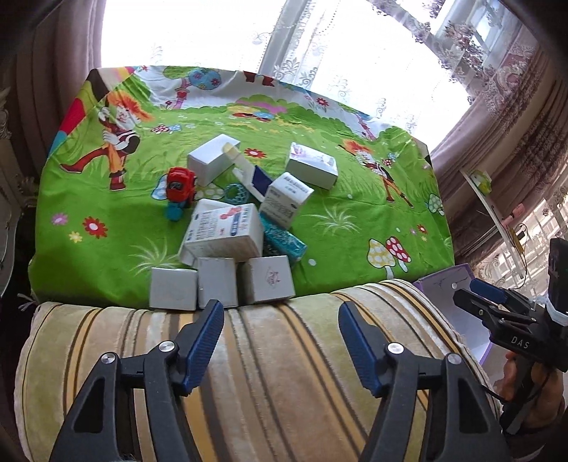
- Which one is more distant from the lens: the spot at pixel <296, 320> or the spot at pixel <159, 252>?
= spot at pixel <159, 252>
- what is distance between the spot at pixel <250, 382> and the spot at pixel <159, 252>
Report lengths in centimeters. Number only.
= 16.9
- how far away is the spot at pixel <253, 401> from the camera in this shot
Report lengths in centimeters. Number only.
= 11.0
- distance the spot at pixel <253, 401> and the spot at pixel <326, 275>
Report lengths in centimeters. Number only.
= 18.8
